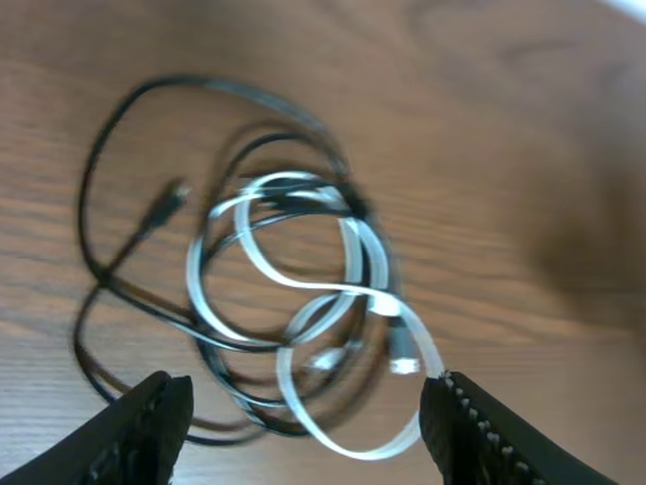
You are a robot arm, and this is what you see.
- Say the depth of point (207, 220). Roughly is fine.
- Depth: 26 centimeters.
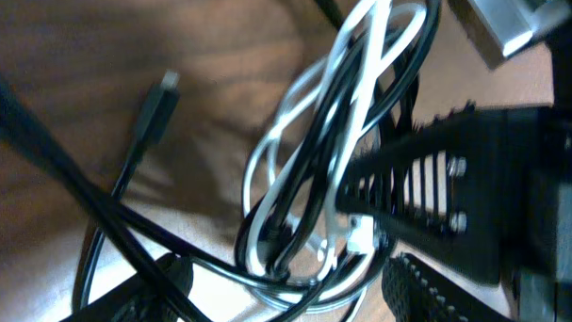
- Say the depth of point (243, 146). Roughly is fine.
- Depth: 15 centimeters.
